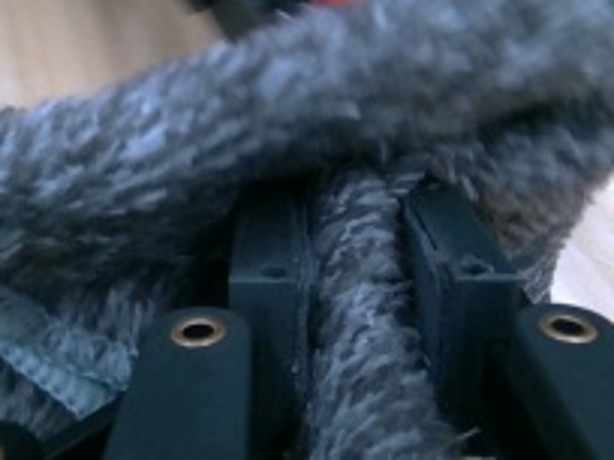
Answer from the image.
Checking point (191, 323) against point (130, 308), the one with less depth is point (191, 323).
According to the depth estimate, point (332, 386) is 8.0 centimetres from the camera.
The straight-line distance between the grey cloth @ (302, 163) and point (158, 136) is 2.1 centimetres.
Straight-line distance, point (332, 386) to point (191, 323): 2.0 centimetres.
